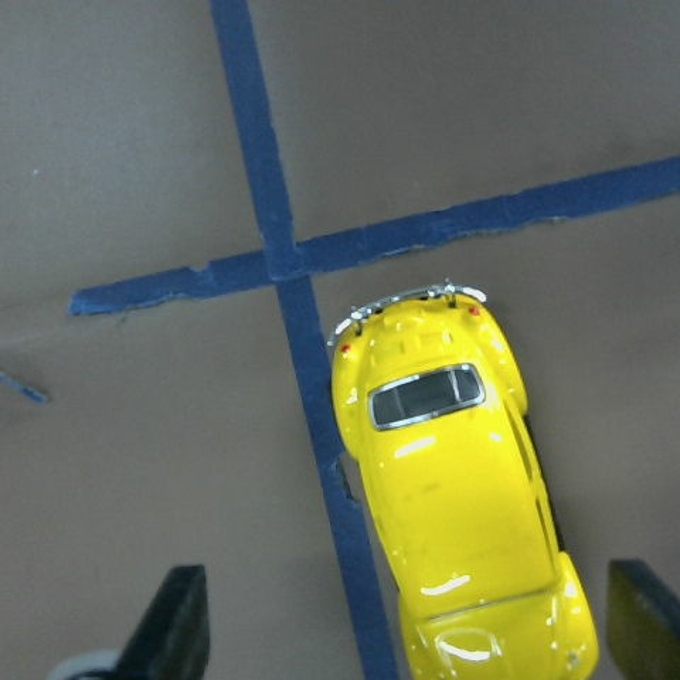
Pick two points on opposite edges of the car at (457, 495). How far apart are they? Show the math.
Physical size ≈ 4.2 cm
Edge pixels: (373, 521), (540, 471)
Apparent size = √((540 - 373)² + (521 - 471)²) = 174 px
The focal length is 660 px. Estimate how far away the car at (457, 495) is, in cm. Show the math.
Depth = focal length · physical size / apparent size = 660 · 4.2 / 174 = 15.9 cm
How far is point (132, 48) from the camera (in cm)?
18.1
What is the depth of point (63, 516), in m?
0.20
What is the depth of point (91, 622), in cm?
19.9
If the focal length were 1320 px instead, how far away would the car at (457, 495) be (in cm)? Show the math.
Depth = focal length · physical size / apparent size = 1320 · 4.2 / 174 = 31.9 cm
